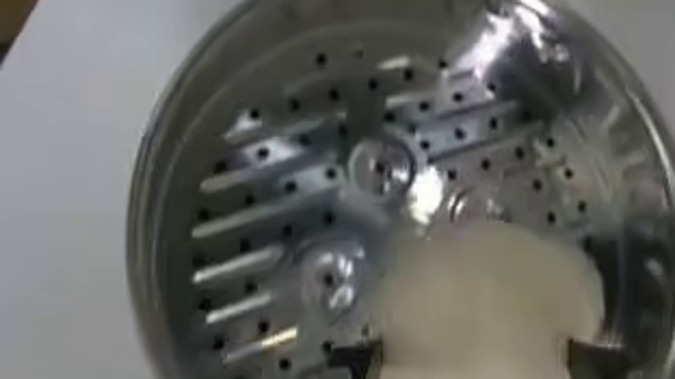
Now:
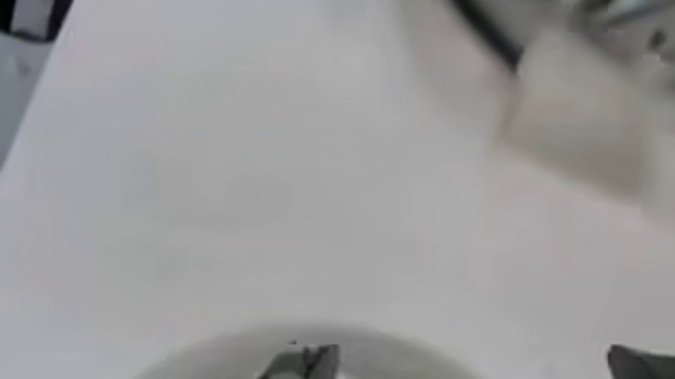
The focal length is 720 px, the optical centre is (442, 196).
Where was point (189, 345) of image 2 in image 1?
out of view
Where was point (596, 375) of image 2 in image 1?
out of view
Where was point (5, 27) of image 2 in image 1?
out of view
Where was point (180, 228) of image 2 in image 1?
out of view
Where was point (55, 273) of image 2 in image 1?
out of view
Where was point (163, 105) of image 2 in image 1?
out of view
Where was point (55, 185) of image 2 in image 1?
out of view
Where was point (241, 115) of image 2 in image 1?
out of view
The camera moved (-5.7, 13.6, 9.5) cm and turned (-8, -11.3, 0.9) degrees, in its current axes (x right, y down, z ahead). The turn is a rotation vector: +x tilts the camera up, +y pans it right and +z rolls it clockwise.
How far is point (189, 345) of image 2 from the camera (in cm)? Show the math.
Match in image 1: out of view, so can't triangulate
Depth ≈ 41.2 cm
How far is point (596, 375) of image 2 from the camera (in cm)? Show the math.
Match in image 1: out of view, so can't triangulate
Depth ≈ 43.9 cm
